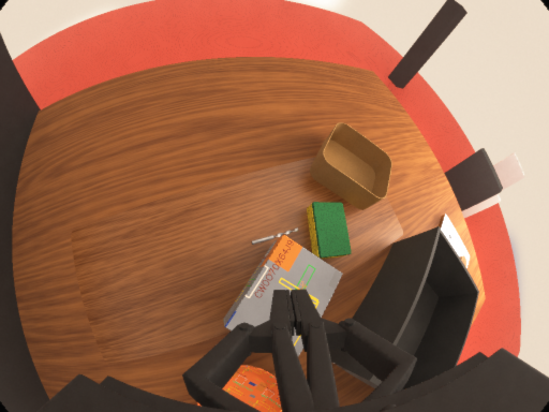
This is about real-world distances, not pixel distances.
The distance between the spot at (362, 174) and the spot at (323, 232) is 20.4 centimeters.
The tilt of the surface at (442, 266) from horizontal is 90°.
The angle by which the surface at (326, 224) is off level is 0°.
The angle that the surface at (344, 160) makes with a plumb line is 90°.
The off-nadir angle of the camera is 26°.
